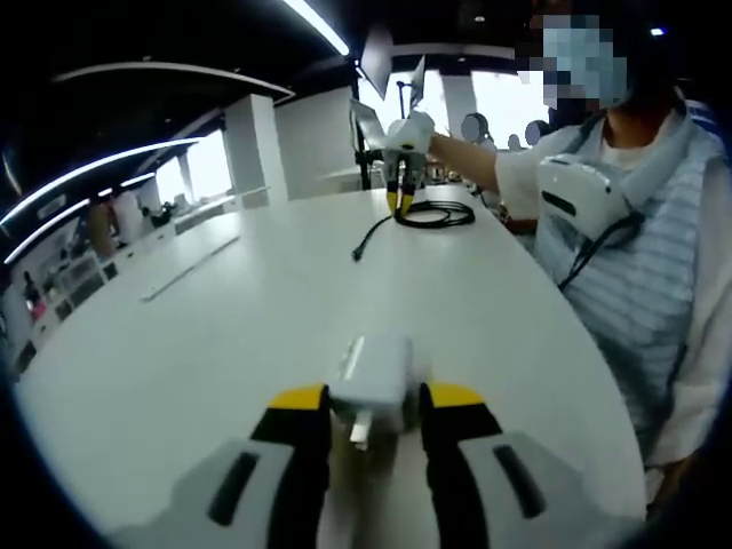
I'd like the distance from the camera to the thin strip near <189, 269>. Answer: 39.2 centimeters
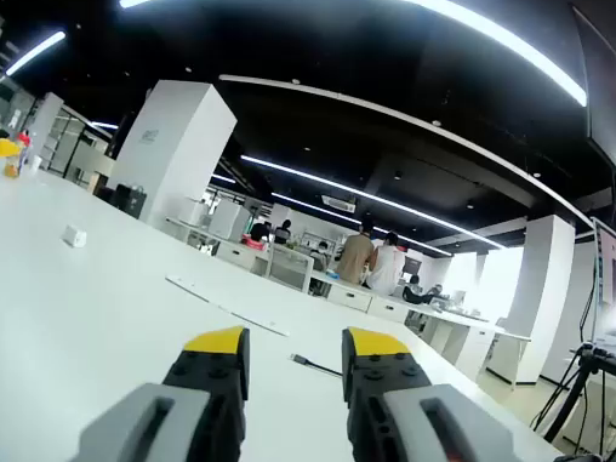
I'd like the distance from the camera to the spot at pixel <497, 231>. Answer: 430.2 centimeters
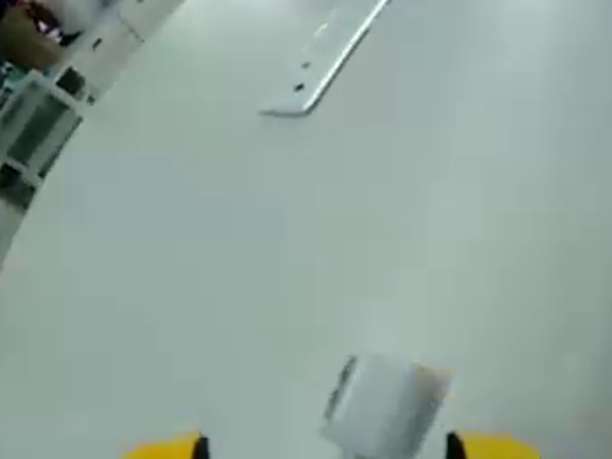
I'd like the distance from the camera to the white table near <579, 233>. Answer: 16.6 centimeters
